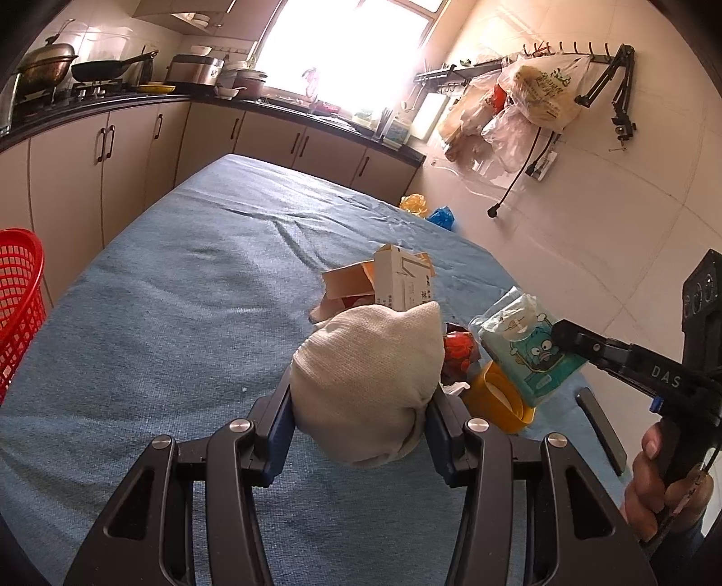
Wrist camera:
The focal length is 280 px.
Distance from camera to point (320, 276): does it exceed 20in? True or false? false
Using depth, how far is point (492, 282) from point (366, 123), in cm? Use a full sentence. The actual distance between point (492, 282) and point (366, 123) is close to 181.7cm.
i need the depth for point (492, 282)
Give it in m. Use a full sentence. Relative to the camera, point (492, 282) sits at a depth of 0.509m.
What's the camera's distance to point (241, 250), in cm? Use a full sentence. Looking through the camera, point (241, 250) is about 24.5cm away.
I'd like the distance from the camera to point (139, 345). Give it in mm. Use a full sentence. In this image, the depth of point (139, 345) is roughly 127mm.
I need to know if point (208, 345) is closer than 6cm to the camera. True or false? false
